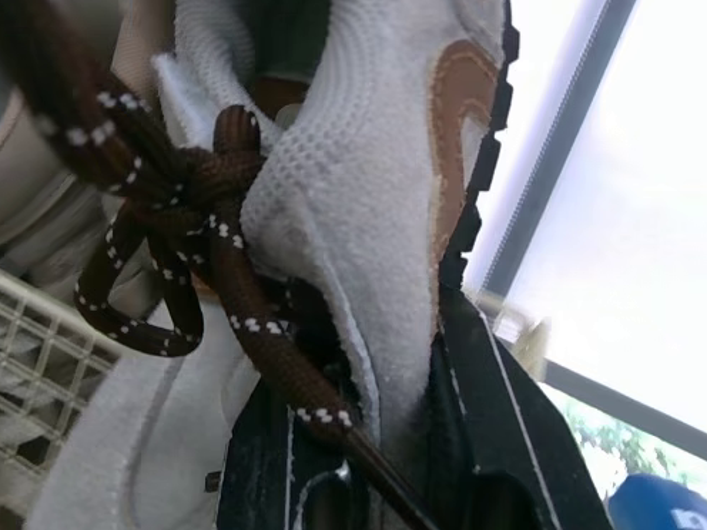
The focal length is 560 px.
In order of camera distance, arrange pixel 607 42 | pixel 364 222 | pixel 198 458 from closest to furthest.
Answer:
pixel 364 222
pixel 198 458
pixel 607 42

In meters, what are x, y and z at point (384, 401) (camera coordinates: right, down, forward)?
(0.004, 0.016, 0.067)

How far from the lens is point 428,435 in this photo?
69mm

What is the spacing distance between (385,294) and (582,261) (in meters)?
0.730

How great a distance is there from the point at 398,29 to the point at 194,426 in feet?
0.246

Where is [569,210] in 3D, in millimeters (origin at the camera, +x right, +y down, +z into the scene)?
(274, -70, 719)

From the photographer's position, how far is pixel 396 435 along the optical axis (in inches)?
2.69

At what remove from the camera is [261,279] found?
0.066 meters

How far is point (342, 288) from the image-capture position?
0.203 feet

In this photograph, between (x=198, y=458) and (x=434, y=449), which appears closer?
(x=434, y=449)

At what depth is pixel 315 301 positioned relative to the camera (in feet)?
0.215

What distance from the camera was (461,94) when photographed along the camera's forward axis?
0.078 m

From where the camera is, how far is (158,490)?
0.097m

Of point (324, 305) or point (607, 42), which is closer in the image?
point (324, 305)

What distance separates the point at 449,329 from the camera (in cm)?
7.3

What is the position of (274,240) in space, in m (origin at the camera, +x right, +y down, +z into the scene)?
(-0.009, -0.003, 0.062)

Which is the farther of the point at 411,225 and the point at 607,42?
the point at 607,42

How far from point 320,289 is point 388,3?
0.113 ft

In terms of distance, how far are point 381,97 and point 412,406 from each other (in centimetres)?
3.7

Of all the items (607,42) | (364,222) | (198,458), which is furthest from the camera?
(607,42)

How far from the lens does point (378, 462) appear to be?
6.2 centimetres

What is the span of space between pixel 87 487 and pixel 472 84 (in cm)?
9.6
